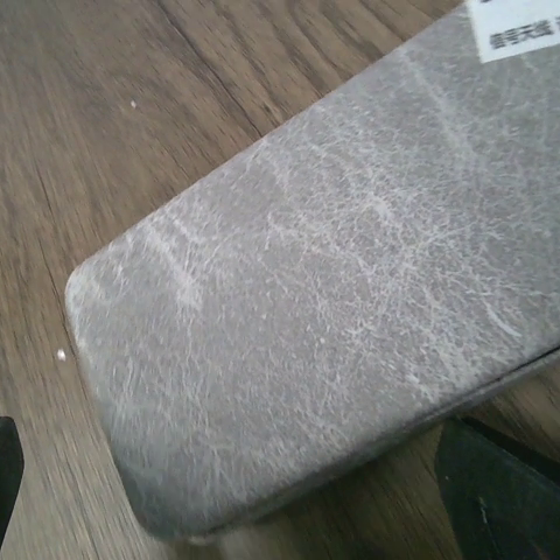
What's the approach-axis offset to the white label at x=510, y=28 from the fingertips? Answer in centimetres. approximately 2.7 cm
Where does the white label at x=510, y=28 lie vertically with respect to the gripper's line of approach, according to the wrist camera? Answer in centimetres. up: 7.9 cm
Lateral offset, tool tip to the white label at x=510, y=28? Answer in centimetres. right: 5.3 cm
